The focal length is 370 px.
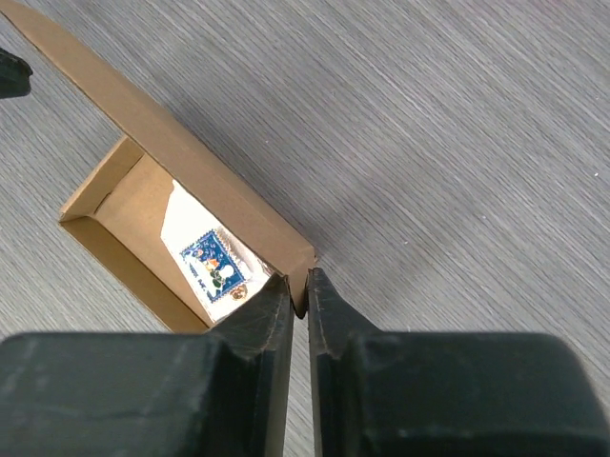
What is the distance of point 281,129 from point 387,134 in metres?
0.07

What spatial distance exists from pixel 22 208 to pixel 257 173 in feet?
0.53

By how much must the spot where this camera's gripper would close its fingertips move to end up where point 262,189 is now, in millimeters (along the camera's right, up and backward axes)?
(-25, 42, -85)

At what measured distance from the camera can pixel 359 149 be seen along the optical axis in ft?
0.76

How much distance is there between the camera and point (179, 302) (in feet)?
0.76

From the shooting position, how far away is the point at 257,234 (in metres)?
0.13

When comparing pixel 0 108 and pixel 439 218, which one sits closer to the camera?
pixel 439 218

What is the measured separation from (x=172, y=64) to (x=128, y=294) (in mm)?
152

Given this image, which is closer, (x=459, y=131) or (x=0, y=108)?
(x=459, y=131)

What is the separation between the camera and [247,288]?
224mm

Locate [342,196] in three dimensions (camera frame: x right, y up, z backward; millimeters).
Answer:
(22, 19, -230)

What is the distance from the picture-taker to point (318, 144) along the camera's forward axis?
0.763 ft

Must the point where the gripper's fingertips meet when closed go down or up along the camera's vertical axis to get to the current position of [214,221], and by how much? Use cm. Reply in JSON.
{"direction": "up", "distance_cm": 2.2}

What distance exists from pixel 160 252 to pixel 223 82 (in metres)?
0.12

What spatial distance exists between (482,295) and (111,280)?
0.23m

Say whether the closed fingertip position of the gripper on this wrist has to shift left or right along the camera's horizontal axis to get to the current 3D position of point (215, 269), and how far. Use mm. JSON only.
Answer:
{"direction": "left", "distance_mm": 52}

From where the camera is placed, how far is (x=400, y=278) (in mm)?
226

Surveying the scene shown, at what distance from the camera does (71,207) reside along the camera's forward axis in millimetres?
220

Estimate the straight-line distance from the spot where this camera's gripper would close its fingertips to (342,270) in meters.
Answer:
0.08

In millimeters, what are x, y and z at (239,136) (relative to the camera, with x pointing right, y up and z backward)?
(-42, 58, -236)

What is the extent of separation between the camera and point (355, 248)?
22.9 cm

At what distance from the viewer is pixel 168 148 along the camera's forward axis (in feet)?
0.44

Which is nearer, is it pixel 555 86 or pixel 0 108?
pixel 555 86

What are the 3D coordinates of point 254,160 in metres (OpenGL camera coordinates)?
(-0.032, 0.043, -0.235)

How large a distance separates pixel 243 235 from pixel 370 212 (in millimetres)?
120
